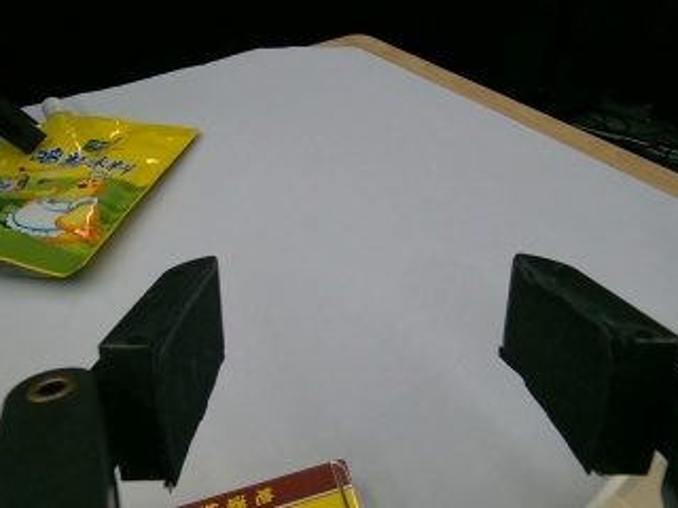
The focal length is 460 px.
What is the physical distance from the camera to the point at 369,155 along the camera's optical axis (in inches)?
16.05

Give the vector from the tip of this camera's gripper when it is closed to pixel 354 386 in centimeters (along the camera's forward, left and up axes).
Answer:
(13.1, -0.3, -6.3)

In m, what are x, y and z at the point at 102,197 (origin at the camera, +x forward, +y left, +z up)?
(0.327, 0.171, 0.041)

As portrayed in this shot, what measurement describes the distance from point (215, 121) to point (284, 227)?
0.174m

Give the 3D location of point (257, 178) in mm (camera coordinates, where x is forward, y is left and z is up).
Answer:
(377, 67, 62)

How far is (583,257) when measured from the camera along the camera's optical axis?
320mm

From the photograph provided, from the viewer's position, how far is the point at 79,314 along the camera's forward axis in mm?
272

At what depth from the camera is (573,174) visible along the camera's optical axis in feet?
1.287

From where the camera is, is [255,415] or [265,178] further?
[265,178]

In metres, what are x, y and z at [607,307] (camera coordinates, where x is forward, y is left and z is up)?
(0.075, -0.043, -0.009)

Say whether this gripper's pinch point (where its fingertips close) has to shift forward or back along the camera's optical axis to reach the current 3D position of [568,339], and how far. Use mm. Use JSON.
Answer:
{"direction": "back", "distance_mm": 35}

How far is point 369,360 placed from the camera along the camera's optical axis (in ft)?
0.839

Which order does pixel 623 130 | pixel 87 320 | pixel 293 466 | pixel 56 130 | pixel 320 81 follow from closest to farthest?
pixel 293 466
pixel 87 320
pixel 56 130
pixel 320 81
pixel 623 130

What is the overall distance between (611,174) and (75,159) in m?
0.446

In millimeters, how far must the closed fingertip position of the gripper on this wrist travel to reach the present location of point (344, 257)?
201

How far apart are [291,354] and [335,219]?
0.121 metres

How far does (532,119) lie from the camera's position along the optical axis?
18.79 inches

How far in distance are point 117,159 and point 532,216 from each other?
0.329m

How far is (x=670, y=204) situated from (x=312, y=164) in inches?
11.30

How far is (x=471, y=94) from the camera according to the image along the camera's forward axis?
518 millimetres

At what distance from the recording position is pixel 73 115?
0.431m

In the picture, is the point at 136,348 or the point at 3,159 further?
the point at 3,159

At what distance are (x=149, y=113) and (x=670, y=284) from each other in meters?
0.459

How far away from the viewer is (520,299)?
93mm

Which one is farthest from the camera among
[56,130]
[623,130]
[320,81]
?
[623,130]

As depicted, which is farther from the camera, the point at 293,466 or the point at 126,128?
the point at 126,128

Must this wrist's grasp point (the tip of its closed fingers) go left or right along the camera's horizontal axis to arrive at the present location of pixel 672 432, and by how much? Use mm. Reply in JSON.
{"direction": "right", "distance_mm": 42}
